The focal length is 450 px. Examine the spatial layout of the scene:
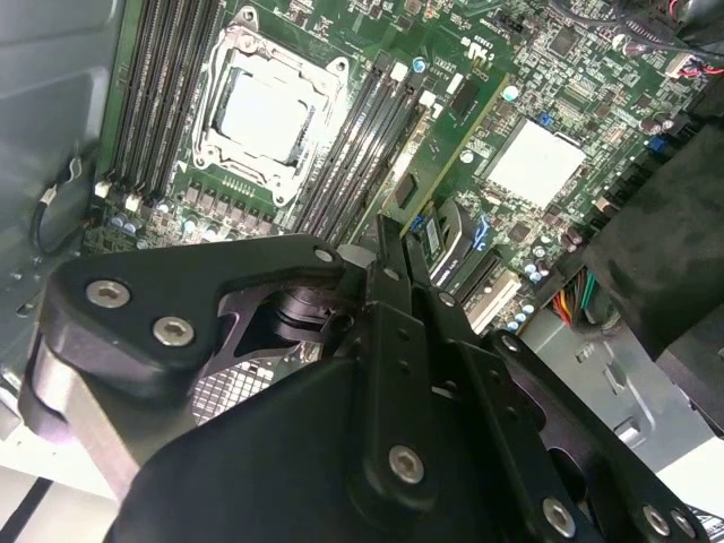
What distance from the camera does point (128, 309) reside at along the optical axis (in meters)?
0.071

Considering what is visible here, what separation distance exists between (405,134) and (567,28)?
0.335ft

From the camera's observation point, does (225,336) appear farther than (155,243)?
No

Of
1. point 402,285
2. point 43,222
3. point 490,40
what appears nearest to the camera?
point 402,285

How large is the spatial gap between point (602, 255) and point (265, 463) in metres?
0.261

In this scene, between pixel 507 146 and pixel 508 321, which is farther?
pixel 508 321

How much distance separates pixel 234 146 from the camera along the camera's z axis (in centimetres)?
27.7

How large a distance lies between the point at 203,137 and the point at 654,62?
0.869 ft

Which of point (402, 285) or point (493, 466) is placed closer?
point (493, 466)

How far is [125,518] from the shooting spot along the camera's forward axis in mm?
50

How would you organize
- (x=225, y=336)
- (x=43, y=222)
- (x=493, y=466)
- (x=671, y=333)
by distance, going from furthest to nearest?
(x=43, y=222)
(x=671, y=333)
(x=225, y=336)
(x=493, y=466)

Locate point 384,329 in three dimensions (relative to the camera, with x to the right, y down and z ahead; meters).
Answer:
(0.005, 0.012, 0.092)

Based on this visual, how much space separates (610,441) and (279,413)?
7.3 cm

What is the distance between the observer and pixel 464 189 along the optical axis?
0.957ft

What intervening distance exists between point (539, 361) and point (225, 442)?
87 millimetres

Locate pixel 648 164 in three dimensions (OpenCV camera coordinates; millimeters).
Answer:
(174, -63, 268)

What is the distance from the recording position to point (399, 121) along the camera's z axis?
269 millimetres

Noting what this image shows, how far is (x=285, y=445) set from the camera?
0.065 metres

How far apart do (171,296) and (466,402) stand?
6.0cm

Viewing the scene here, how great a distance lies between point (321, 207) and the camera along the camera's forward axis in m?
0.302

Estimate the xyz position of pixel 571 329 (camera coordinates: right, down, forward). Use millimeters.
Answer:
(134, 38, 282)

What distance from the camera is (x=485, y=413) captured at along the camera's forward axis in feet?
0.269

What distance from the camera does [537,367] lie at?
0.114 metres
